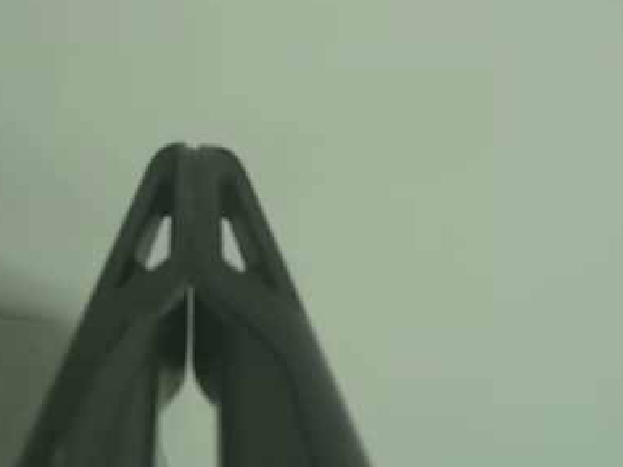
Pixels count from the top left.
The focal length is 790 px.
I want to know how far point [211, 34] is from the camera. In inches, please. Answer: roughly 20.4 in
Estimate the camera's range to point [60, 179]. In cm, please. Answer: roughly 60.9 cm
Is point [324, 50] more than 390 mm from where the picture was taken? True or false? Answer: true
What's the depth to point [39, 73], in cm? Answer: roughly 54.6 cm
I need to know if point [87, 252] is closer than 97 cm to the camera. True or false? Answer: true
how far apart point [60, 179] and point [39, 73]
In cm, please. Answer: roughly 9.8 cm
